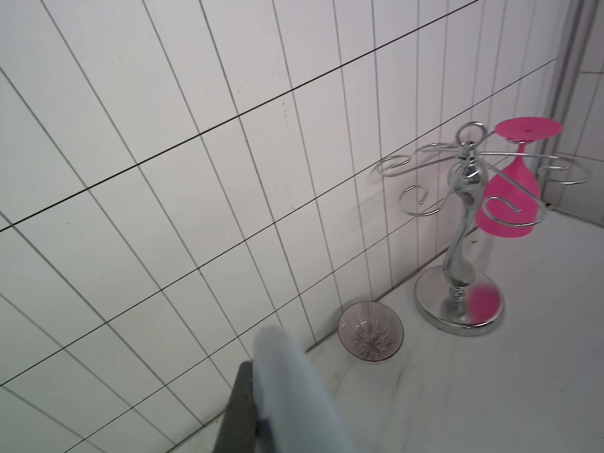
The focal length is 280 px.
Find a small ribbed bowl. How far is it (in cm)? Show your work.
Position in the image: (369, 330)
Opposite edges: (357, 357), (384, 304)
Apparent size = √((384 - 357)² + (357 - 304)²) = 59 px
True size ≈ 10.4 cm
Distance = focal length · true size / apparent size = 280 · 10.4 / 59 = 49.4 cm
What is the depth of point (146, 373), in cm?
43.1
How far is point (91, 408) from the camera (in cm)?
41.1
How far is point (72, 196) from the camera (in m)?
0.300
